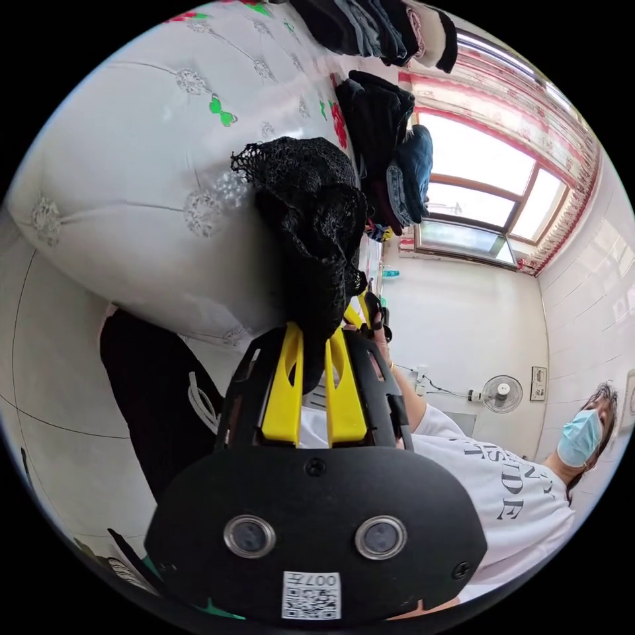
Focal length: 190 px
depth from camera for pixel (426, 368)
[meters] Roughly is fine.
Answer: 1.87 meters.
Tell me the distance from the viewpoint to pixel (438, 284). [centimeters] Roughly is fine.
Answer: 207 centimeters.
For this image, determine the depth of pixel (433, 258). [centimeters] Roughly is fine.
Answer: 212 centimeters.
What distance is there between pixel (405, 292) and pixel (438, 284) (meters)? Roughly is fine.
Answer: 0.45 meters.
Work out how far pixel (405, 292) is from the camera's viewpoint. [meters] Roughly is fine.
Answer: 2.21 meters.
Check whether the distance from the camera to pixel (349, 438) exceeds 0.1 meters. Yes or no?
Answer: No.
